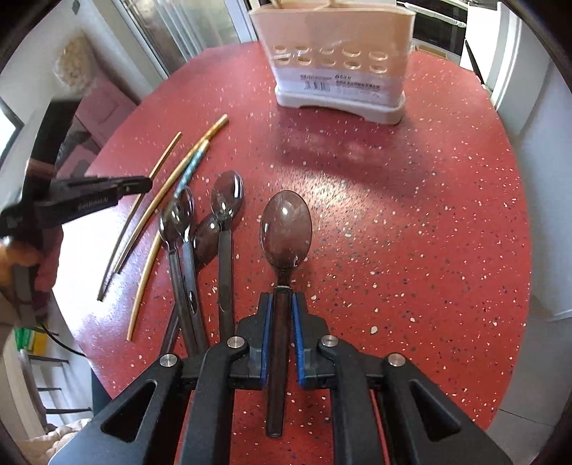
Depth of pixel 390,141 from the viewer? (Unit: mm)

It's 183 millimeters away.

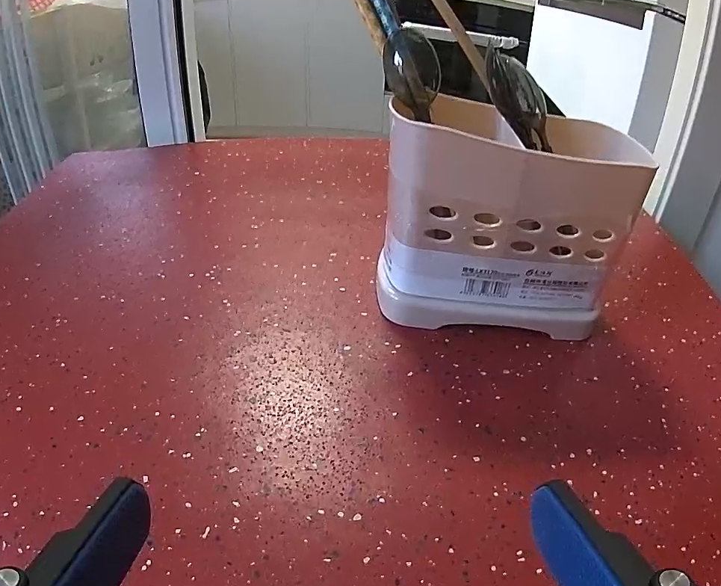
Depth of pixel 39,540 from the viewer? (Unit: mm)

It's 161 millimeters away.

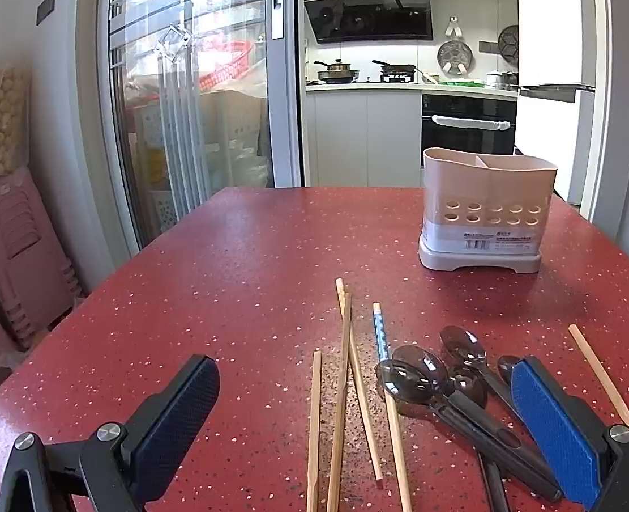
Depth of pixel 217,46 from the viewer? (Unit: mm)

It's 722 millimeters away.

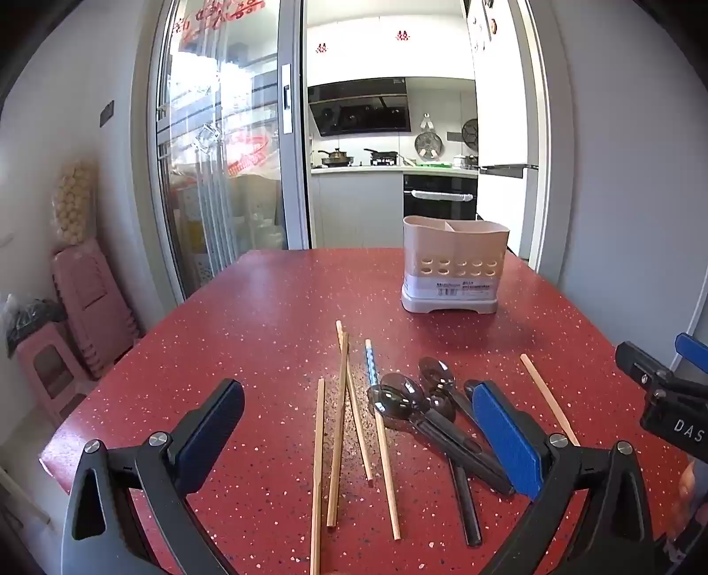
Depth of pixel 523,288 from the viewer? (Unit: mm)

It's 468 millimeters away.

